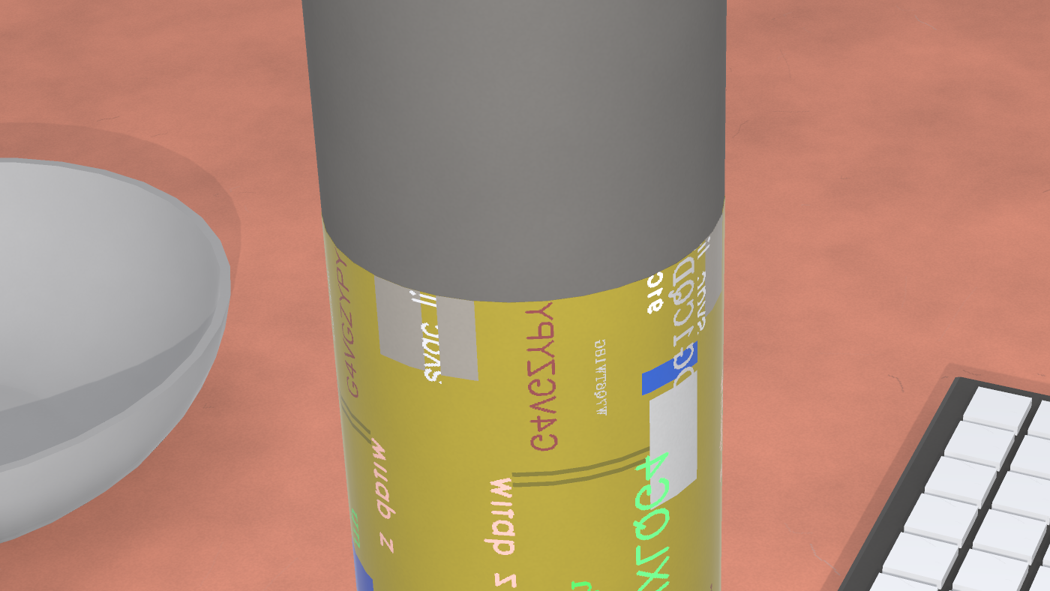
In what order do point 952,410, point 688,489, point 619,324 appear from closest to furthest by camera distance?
point 619,324
point 688,489
point 952,410

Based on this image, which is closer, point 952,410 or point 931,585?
point 931,585

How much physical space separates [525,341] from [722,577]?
0.185 m

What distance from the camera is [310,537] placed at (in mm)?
659

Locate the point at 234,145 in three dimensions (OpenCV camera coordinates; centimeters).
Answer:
(-10.9, -5.6, 86.6)

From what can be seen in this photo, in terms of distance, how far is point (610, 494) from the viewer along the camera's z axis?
49.8 centimetres

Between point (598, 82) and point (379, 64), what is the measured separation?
0.043 m

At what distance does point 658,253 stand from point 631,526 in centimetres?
6.7

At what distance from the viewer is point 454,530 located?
1.649 ft

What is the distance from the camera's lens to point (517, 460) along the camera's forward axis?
1.603ft

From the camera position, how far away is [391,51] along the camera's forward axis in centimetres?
44.6

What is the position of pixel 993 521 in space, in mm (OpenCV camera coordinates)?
(127, 61, 626)

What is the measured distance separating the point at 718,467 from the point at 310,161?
358 mm

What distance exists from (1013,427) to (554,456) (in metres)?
0.221

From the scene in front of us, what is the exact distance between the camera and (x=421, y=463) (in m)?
0.497

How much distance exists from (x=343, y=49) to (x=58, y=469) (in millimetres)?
200

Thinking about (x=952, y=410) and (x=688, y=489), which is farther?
(x=952, y=410)

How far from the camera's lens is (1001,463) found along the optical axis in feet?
2.136

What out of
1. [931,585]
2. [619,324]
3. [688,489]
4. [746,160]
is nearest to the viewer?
[619,324]

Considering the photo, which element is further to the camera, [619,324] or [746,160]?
[746,160]

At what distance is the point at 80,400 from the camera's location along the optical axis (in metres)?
0.714

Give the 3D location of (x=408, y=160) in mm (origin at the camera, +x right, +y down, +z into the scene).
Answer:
(-23, -27, 458)

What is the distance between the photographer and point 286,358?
2.425ft
